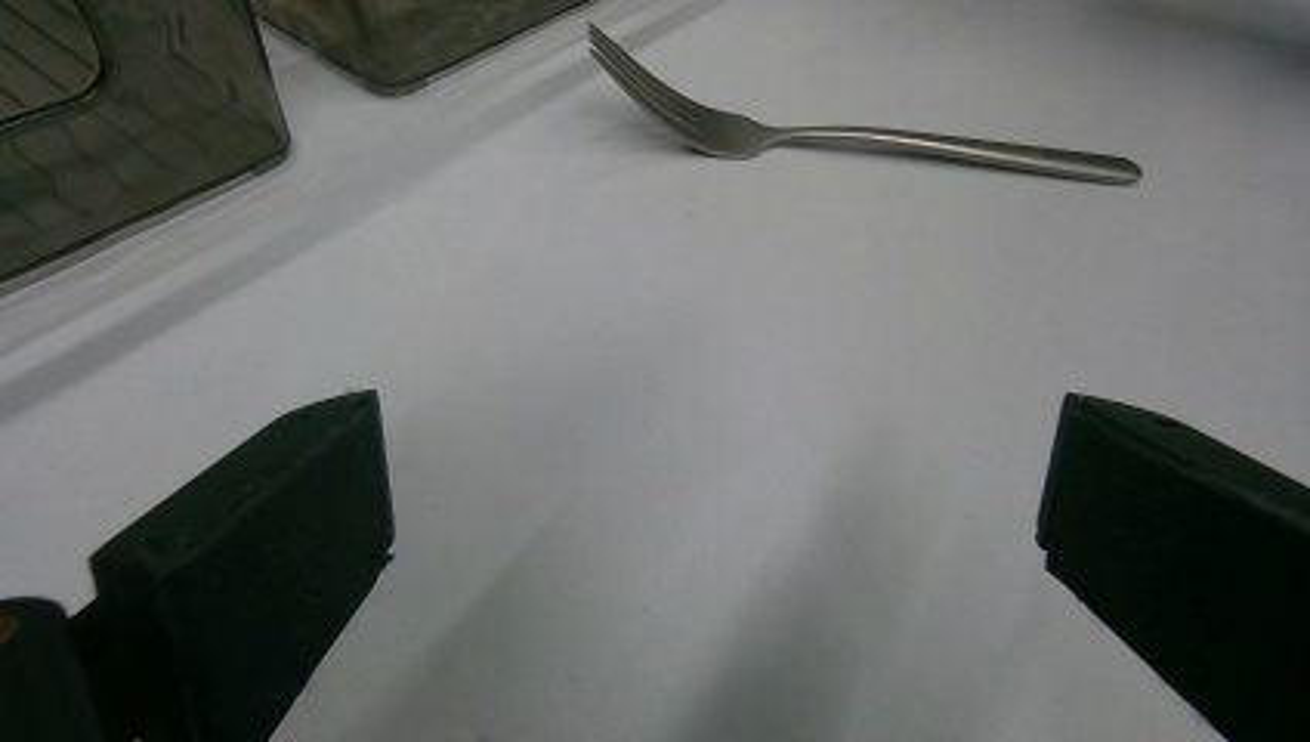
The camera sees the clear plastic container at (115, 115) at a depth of 14.0 centimetres.
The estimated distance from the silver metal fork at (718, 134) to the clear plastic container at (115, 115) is 15.2 centimetres.
